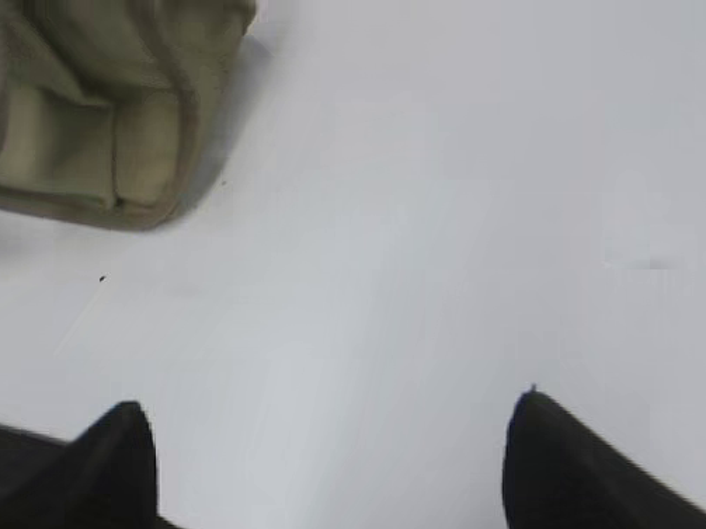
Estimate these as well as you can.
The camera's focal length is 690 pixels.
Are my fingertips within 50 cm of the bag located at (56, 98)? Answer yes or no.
yes

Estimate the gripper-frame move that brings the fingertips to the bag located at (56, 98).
left 11.3 cm, up 3.4 cm, forward 20.9 cm

